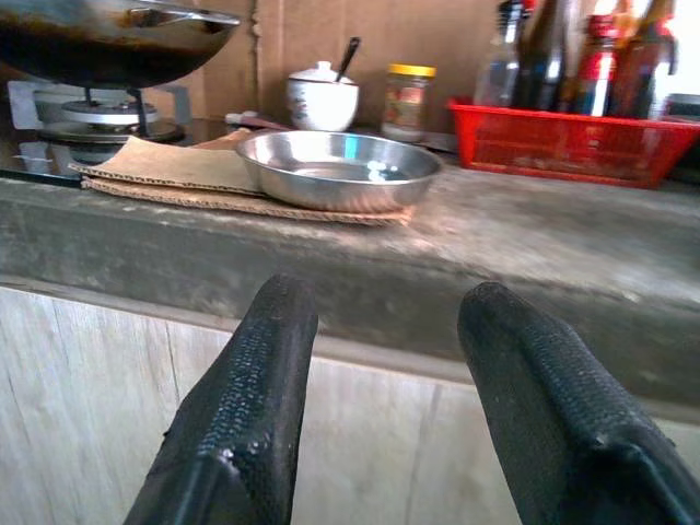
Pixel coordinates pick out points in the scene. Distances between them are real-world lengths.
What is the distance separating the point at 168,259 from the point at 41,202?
0.403ft

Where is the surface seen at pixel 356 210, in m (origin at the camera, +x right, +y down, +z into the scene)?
(0.005, -0.037, 0.341)

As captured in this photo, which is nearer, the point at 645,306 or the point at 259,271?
the point at 645,306

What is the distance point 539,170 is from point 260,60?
0.537 meters

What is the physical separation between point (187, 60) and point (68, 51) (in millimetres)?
132

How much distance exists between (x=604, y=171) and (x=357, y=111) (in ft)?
1.408

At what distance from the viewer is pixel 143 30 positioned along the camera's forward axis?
48.8 centimetres

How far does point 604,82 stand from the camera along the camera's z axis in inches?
21.93

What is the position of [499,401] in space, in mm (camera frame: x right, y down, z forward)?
(28, 26, 82)

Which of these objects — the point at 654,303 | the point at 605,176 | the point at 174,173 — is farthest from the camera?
the point at 605,176

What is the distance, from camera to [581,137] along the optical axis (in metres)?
0.555

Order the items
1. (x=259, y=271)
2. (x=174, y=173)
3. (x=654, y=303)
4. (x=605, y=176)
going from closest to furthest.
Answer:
(x=654, y=303) < (x=259, y=271) < (x=174, y=173) < (x=605, y=176)

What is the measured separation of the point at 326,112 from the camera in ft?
2.359

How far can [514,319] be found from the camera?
8.1 cm

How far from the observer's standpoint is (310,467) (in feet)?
1.328

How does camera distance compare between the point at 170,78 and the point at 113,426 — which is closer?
the point at 113,426

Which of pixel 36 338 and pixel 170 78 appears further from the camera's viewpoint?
pixel 170 78

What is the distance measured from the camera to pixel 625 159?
1.845 ft

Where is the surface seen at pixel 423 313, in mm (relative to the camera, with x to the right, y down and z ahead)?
(53, 39, 315)

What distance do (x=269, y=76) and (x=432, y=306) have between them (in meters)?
0.671

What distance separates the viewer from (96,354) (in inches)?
16.61

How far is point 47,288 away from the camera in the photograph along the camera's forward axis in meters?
0.401

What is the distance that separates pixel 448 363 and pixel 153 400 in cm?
28.7
